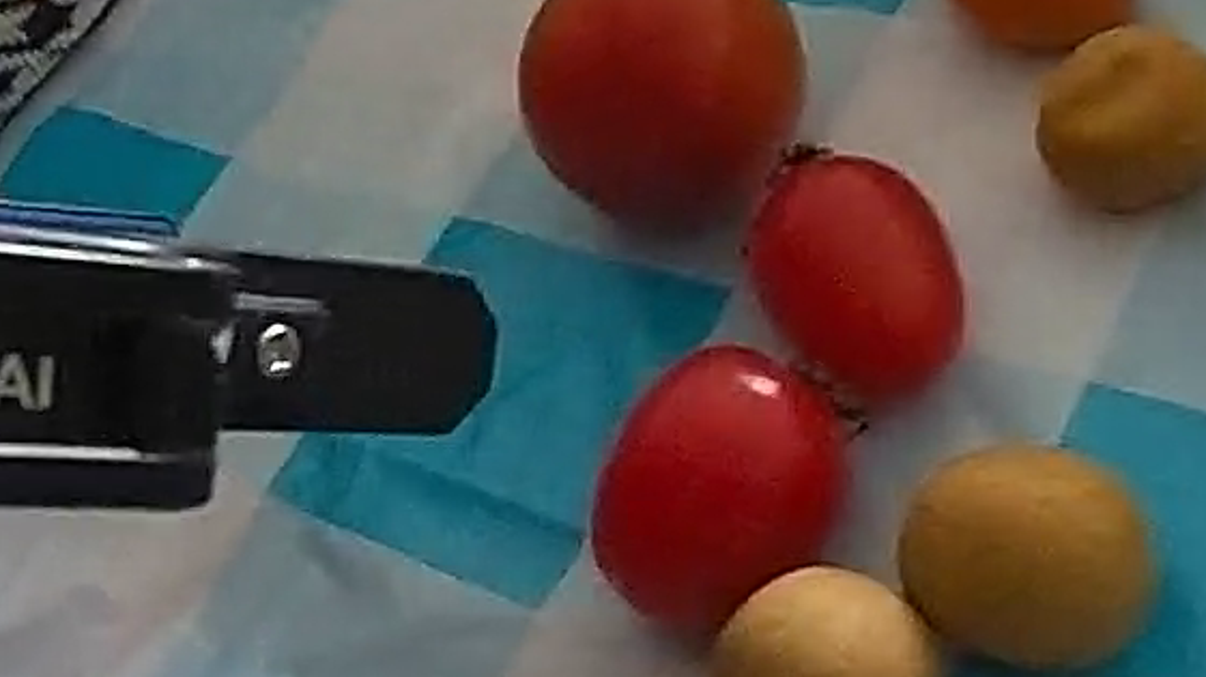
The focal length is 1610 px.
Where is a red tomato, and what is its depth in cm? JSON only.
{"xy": [721, 486], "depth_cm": 19.4}
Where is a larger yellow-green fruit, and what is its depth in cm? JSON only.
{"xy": [1026, 559], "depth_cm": 17.9}
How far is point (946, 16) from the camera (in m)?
0.26
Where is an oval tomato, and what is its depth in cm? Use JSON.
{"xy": [856, 276], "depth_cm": 20.7}
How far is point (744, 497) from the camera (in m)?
0.19
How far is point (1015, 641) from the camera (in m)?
0.18
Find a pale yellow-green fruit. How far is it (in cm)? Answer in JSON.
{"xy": [822, 667], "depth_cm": 17.9}
